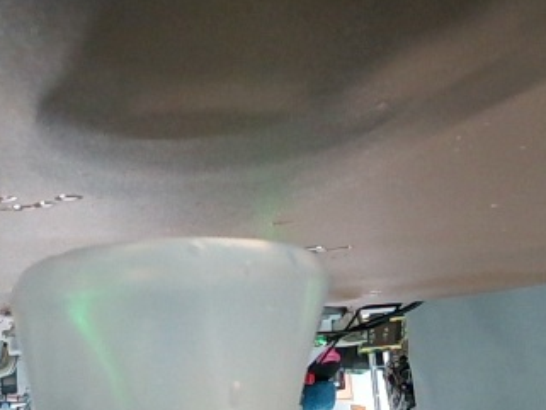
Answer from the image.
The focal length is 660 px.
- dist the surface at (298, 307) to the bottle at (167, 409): 3.1 cm
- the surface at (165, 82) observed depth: 10.6 cm
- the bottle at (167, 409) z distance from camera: 11.4 cm
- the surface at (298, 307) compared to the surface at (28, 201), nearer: the surface at (298, 307)
